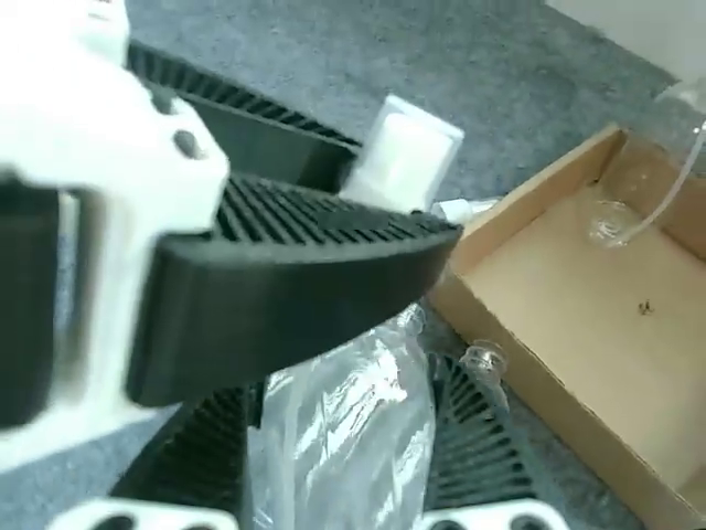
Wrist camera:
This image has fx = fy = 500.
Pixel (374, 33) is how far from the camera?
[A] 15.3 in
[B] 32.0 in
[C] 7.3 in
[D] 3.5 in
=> A
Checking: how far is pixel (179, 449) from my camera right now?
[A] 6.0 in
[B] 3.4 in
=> B
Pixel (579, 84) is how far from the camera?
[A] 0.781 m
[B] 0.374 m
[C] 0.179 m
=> B
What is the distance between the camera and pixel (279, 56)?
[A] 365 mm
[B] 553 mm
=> A
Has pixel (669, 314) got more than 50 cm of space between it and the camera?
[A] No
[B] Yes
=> A
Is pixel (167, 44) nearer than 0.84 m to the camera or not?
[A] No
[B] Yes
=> B
